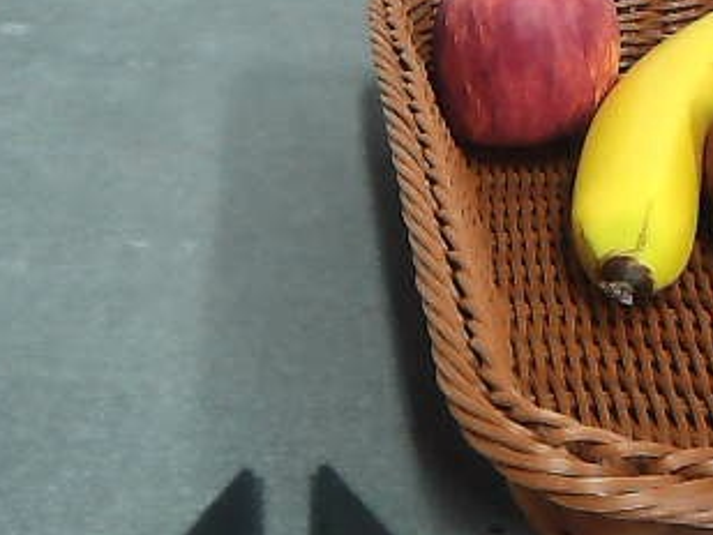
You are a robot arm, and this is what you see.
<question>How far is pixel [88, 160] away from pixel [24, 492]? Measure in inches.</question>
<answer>6.9 in</answer>
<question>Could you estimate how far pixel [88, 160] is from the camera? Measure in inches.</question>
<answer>16.1 in</answer>
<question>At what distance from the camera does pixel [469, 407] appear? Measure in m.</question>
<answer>0.226 m</answer>
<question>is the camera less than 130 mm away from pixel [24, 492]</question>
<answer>Nope</answer>
